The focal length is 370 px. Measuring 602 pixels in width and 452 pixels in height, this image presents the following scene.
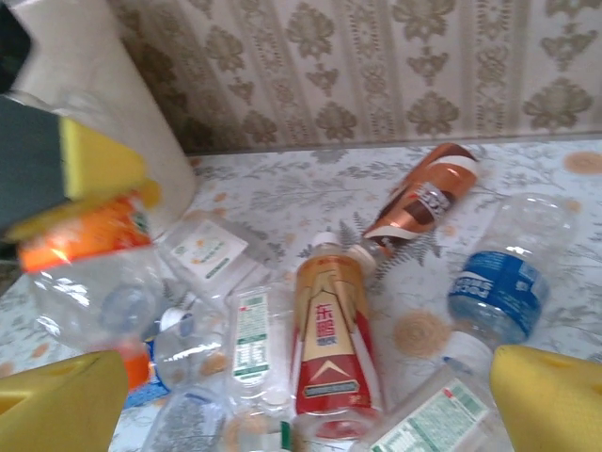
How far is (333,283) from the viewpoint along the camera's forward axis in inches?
12.15

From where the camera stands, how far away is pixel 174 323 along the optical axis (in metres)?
0.366

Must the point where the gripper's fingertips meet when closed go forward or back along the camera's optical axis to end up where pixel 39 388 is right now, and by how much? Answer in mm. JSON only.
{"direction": "back", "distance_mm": 23}

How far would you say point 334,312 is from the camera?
11.38 inches

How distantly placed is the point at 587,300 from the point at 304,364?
23.6 cm

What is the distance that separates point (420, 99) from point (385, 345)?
328 mm

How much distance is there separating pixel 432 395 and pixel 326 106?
0.428 m

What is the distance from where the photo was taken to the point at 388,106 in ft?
1.679

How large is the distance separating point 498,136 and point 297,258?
0.312 meters

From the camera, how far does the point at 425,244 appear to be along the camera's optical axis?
0.385 m

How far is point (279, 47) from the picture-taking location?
0.503 m

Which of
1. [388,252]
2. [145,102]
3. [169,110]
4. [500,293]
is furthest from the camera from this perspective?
[169,110]

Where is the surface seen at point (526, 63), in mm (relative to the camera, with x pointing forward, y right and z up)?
(409, 251, 183)

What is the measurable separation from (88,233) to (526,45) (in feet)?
1.501

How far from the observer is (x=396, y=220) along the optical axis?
0.363 metres

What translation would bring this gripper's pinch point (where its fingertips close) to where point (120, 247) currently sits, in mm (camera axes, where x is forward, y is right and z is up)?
(87, -91, 25)

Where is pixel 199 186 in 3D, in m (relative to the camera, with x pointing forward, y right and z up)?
(0.604, -0.171, 0.064)

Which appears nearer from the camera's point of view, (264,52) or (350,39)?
(350,39)

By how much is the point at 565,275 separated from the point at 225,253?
0.322 m

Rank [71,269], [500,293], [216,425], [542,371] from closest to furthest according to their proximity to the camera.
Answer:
[542,371]
[71,269]
[500,293]
[216,425]

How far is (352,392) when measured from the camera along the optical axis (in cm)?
24.3

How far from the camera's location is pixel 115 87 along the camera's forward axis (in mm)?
440

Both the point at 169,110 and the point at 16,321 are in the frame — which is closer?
the point at 16,321

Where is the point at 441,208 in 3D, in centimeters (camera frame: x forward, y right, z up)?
(36.4, 13.7, 1.7)

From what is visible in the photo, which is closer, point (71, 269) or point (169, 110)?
point (71, 269)

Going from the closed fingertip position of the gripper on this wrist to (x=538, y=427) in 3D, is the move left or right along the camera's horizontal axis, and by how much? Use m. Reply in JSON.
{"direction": "right", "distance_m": 0.048}

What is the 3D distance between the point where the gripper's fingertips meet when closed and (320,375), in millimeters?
178
